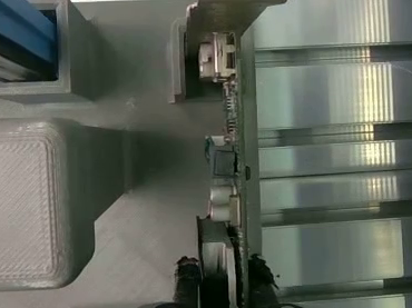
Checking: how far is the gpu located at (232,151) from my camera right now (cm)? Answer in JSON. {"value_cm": 15.0}
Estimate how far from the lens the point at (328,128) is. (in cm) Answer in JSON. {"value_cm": 22.0}
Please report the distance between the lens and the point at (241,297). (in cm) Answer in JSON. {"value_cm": 13.5}
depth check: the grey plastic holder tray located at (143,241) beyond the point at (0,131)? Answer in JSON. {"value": true}
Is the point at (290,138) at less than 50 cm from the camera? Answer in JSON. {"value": true}
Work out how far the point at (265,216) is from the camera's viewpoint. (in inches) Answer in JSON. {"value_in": 8.7}
